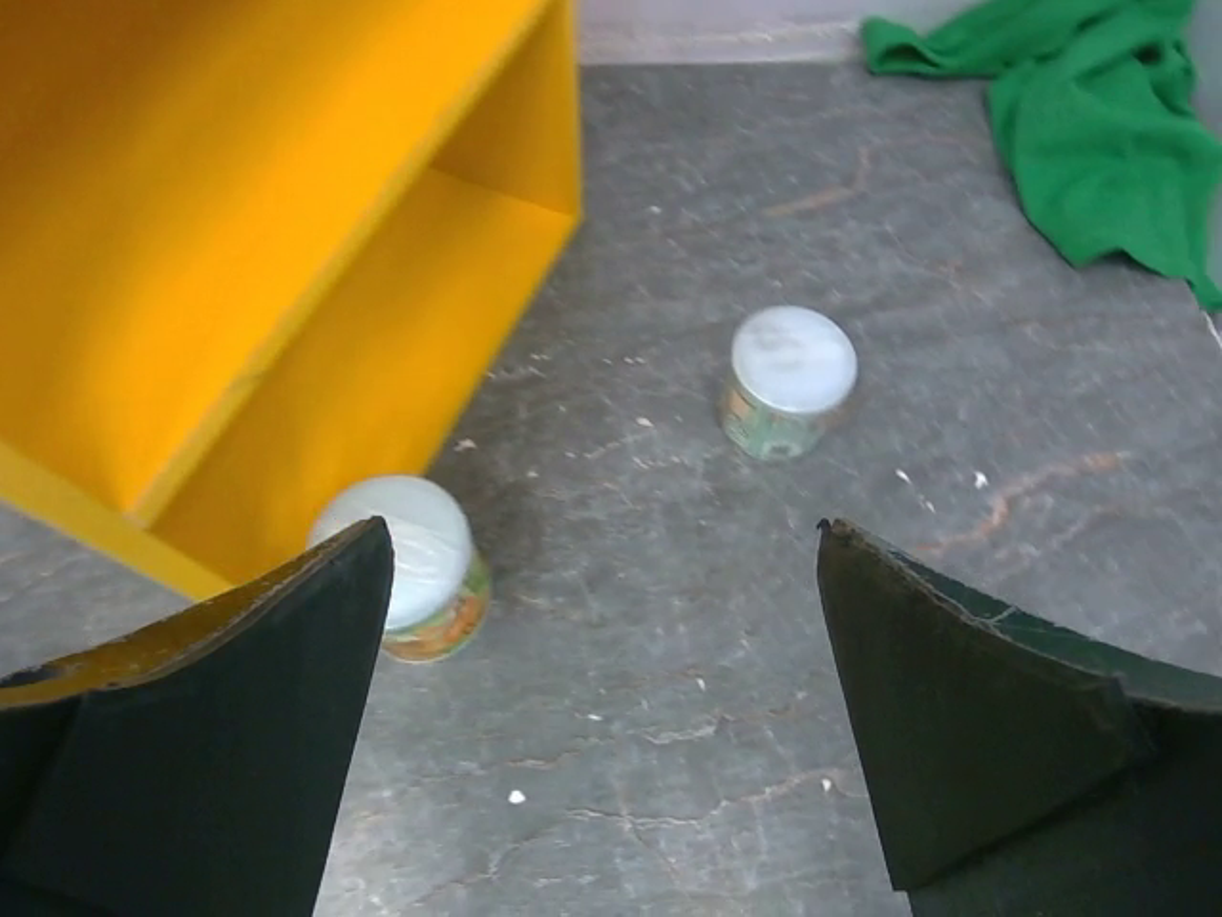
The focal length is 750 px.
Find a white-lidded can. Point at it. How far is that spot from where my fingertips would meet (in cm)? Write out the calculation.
Where the fingertips would meet: at (601, 545), depth ≈ 14.9 cm
White-lidded can: at (791, 383), depth ≈ 40.0 cm
Forward = object depth − fingertip depth = 40.0 − 14.9 = 25.1 cm
Right of the fingertips ≈ 9.9 cm
Down from the fingertips ≈ -5.9 cm
Straight-line distance = √(forward² + right² + down²) = √(25.1² + 9.9² + (-5.9)²) = 27.6 cm
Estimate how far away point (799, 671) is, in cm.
40.3
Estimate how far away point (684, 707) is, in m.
0.394
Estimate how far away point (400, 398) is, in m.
0.460
